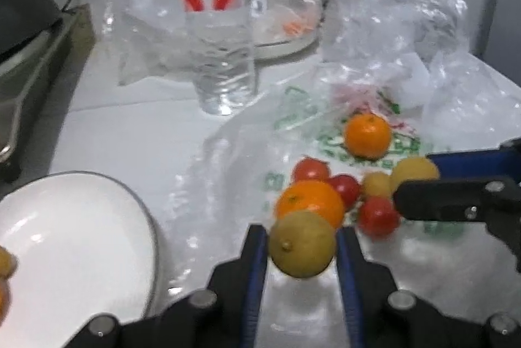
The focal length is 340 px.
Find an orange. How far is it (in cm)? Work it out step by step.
Pixel: (311, 195)
Edge pixels: (279, 197), (344, 207)
Span in pixels = √((344 - 279)² + (207 - 197)²) = 66 px
Actual span ≈ 4.1 cm
Distance from the camera = focal length · actual span / span in pixels = 340 · 4.1 / 66 = 21.1 cm
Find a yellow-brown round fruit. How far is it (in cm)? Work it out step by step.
Pixel: (302, 237)
Edge pixels: (302, 210), (302, 278)
Span in pixels = 278 - 210 = 68 px
Actual span ≈ 2.4 cm
Distance from the camera = focal length · actual span / span in pixels = 340 · 2.4 / 68 = 12.0 cm
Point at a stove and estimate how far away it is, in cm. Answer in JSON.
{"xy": [15, 98], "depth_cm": 22.4}
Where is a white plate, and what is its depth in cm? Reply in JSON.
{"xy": [82, 240], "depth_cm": 20.2}
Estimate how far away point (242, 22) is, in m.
0.293
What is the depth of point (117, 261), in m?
0.192
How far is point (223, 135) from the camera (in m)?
0.213
